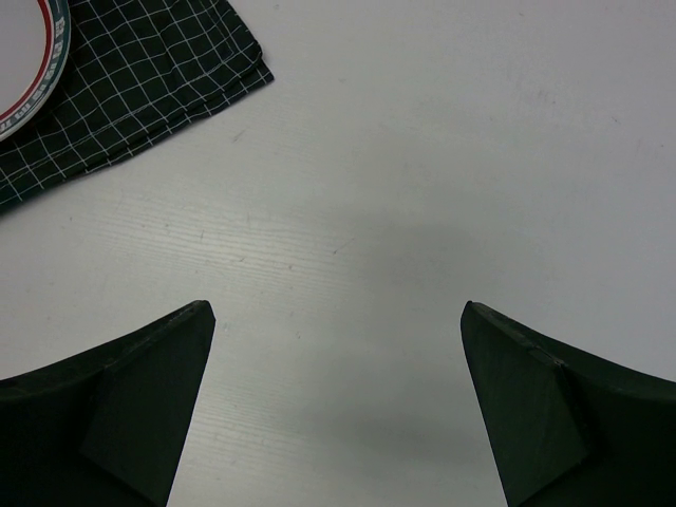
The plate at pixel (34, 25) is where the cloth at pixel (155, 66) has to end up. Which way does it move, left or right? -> left
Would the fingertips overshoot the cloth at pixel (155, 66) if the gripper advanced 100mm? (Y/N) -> N
